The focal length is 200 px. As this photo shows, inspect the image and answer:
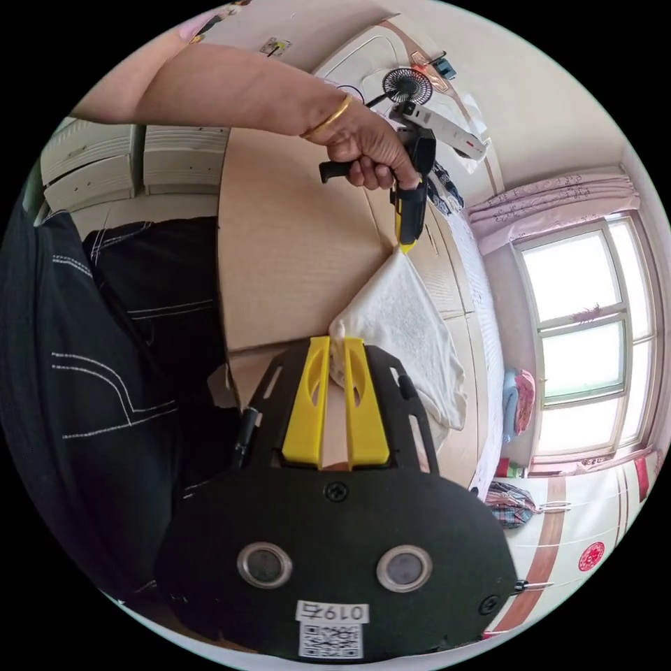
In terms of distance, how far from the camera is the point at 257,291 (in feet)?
0.789

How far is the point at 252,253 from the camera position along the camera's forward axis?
0.787ft

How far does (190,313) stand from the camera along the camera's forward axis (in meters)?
0.223

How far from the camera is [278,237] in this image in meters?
0.265

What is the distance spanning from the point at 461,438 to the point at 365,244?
82.2 cm

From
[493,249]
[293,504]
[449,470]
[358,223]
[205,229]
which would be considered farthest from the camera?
[493,249]

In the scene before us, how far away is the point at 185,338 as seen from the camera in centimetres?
22.3

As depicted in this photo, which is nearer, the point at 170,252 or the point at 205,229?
the point at 170,252

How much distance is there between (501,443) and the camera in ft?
6.269

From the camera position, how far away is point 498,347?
1.964 m

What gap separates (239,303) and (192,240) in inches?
5.24

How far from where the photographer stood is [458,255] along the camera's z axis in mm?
1094

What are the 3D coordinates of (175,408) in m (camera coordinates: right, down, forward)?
(-0.231, 0.093, 0.214)

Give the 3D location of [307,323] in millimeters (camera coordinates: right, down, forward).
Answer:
(-43, -27, 278)

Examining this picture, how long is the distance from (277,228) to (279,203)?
0.058m

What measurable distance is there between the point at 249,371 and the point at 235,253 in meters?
0.157

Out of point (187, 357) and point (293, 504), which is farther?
point (187, 357)

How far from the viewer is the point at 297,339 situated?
26.3 cm

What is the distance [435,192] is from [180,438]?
168.9 centimetres

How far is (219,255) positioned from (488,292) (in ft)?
9.621

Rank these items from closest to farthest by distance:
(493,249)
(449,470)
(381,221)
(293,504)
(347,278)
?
(293,504) → (347,278) → (381,221) → (449,470) → (493,249)

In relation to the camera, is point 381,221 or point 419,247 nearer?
point 381,221

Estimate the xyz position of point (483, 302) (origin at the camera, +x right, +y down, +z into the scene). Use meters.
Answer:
(1.450, -0.402, 1.615)
